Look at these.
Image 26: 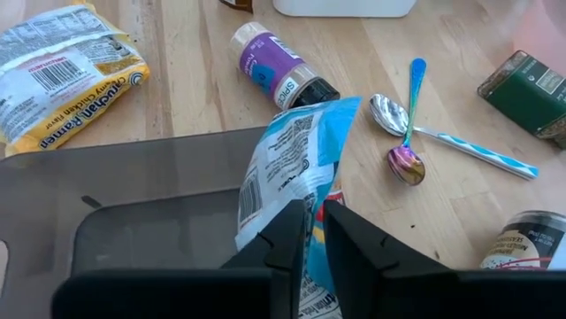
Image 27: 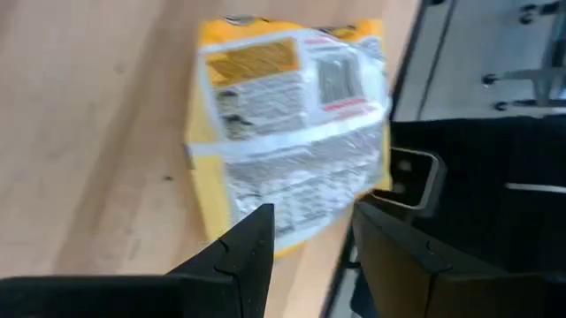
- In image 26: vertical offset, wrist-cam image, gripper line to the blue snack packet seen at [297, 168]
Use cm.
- 1.1 centimetres up relative to the gripper axis.
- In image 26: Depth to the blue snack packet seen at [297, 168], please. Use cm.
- The depth is 11.9 centimetres.
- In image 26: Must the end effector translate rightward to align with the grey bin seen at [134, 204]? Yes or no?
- no
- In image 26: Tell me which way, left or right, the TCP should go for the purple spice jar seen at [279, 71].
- Left, that's it.
